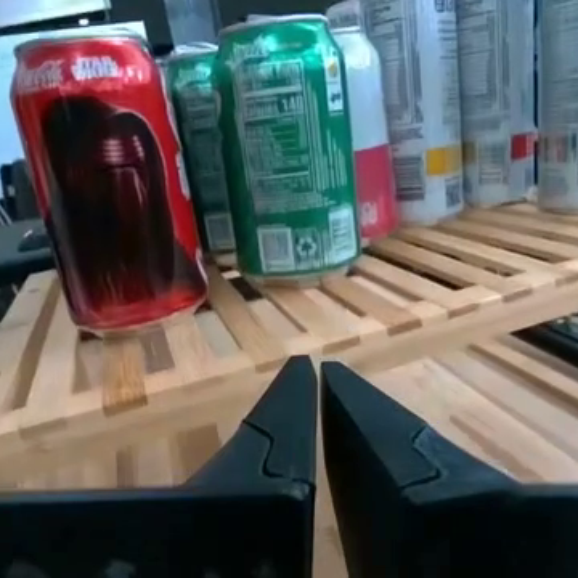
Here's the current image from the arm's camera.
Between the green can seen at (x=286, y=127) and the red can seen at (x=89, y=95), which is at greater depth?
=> The green can
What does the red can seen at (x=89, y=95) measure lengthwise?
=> Roughly 115 mm
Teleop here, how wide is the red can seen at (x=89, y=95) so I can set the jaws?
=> Roughly 61 mm
